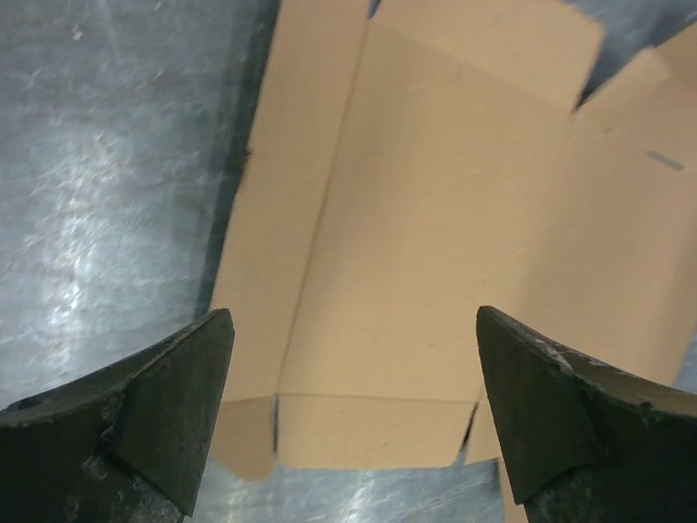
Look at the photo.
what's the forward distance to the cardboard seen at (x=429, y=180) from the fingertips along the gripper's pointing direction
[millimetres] The cardboard seen at (x=429, y=180): 159 millimetres.
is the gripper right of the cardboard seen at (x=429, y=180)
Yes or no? No.
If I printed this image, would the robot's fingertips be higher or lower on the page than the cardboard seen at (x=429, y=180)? In the image, the robot's fingertips appear lower than the cardboard seen at (x=429, y=180).
